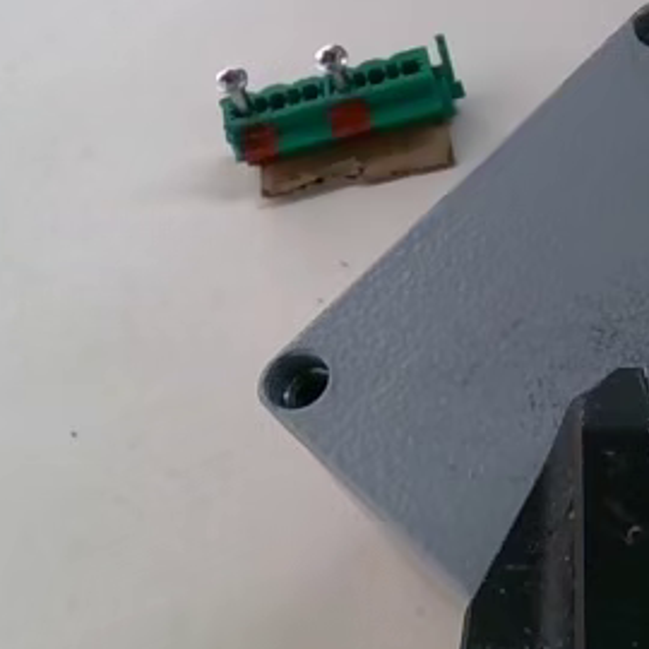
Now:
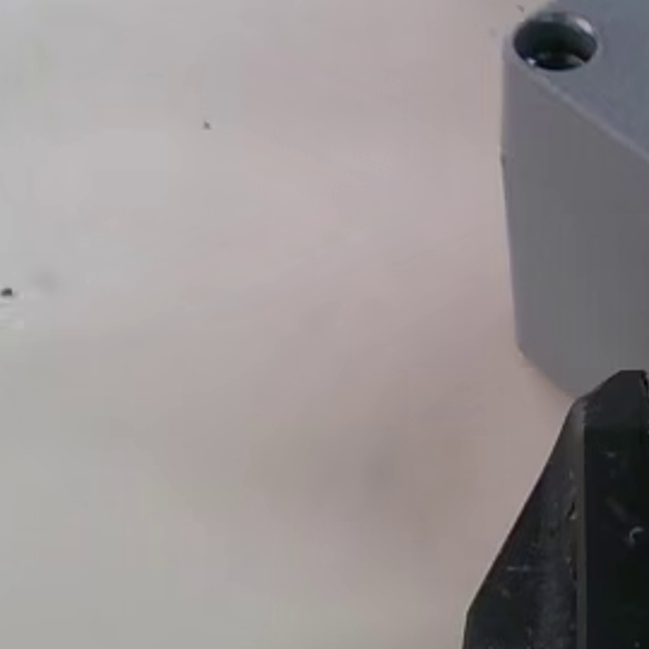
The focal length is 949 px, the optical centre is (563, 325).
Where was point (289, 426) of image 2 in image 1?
out of view
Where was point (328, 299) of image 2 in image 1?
[188, 596]
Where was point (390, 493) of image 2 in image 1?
out of view
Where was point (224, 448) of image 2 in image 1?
out of view
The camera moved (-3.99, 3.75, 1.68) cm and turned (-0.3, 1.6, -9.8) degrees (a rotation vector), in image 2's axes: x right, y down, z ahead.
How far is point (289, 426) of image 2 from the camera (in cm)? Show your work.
In image 1: out of view, so can't triangulate
Depth ≈ 13.1 cm
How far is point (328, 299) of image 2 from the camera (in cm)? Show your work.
In image 1: (188, 596)
Lens distortion: small
Corrected for the turn = (188, 596) rotated by (0.3, -1.6, 9.8) degrees = (117, 523)
Parallax in y = 523 - 299 = 224 px
Pixels from centre = 523 - 325 = 198 px
Depth = (focal length × move down - pixels from centre × move ahead) / parallax = (949 × 3.75 - 198 × 1.68) / 224 = (3558.75 - 332.64) / 224 = 3226.11 / 224 = 14.4 cm
